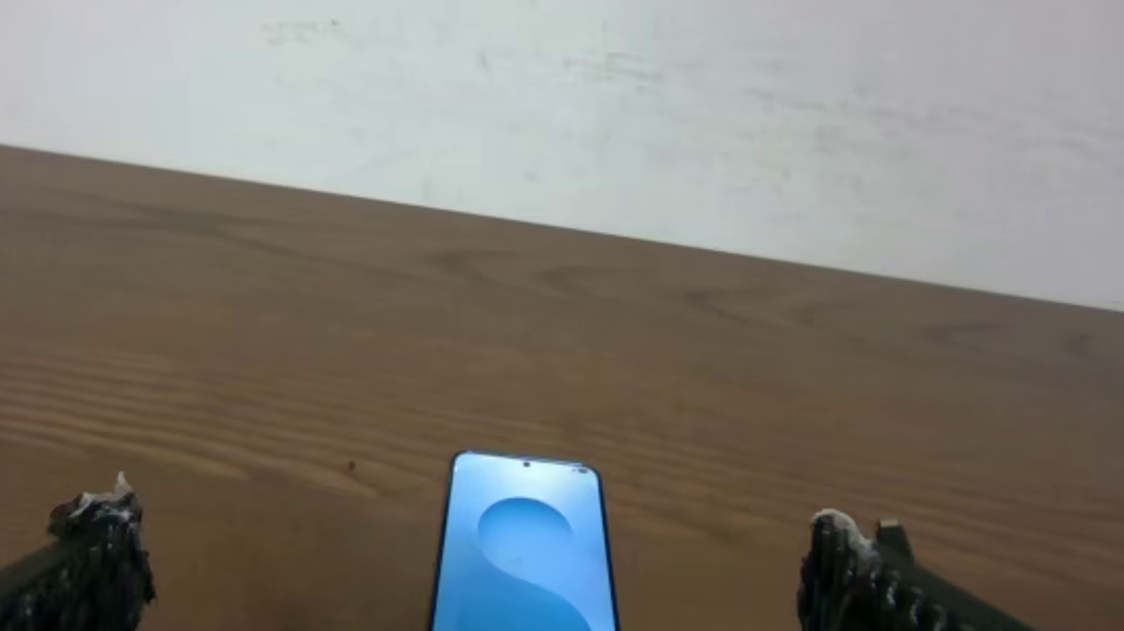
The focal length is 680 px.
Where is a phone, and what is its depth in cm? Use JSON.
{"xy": [526, 625], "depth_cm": 26.2}
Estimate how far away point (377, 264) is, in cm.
50.9
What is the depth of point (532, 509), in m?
0.312
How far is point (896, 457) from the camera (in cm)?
39.9
